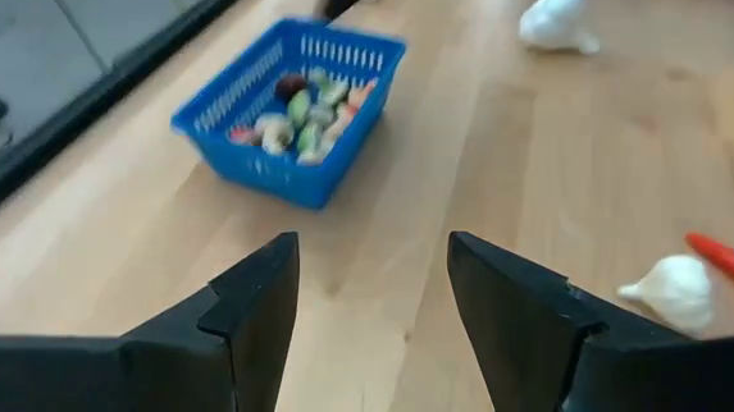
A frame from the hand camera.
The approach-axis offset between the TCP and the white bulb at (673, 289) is 85 millimeters.
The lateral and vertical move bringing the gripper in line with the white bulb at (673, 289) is 163 millimeters to the right and 67 millimeters down.
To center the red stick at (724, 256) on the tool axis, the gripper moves 222 millimeters to the right and 69 millimeters down.
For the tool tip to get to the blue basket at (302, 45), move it 40 millimeters to the left, 47 millimeters up and 279 millimeters forward.
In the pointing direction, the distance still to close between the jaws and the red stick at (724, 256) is 121 millimeters.
